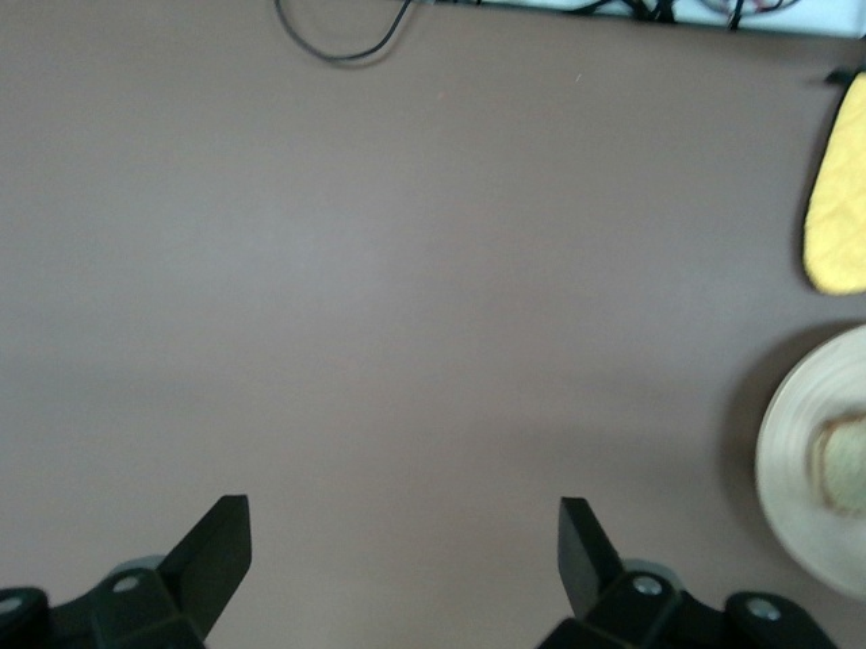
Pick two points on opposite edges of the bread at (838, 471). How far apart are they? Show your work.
Physical size ~ 10.7 cm
Edges: (838, 419), (838, 513)
Apparent size = 513 - 419 = 94 px
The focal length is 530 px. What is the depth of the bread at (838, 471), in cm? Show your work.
Distance from the camera = focal length * physical size / apparent size = 530 * 10.7 / 94 = 60.3 cm
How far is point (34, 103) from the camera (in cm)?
61.9
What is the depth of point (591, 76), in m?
0.583
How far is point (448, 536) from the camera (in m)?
0.606
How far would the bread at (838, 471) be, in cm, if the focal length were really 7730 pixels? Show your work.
Distance from the camera = focal length * physical size / apparent size = 7730 * 10.7 / 94 = 879.9 cm
